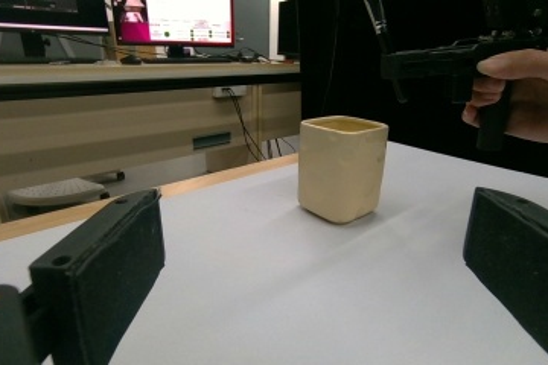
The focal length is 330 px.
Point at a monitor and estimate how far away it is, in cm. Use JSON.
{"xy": [175, 25], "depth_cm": 166.6}
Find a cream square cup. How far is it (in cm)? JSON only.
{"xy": [343, 140], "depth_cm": 33.9}
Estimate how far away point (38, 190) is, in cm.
165.9
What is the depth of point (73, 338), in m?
0.06
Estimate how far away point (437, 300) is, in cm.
26.7
